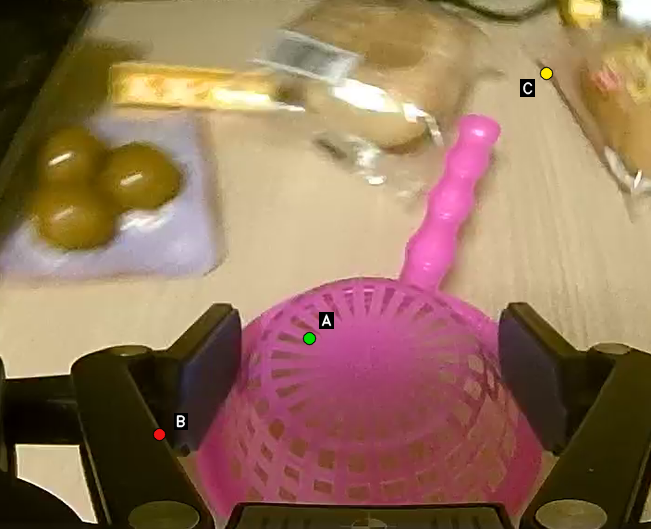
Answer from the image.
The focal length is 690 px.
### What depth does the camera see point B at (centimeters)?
8.1 cm

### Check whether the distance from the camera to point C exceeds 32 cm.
Nope

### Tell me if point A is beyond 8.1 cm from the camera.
Yep

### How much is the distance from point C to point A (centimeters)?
17.2 cm

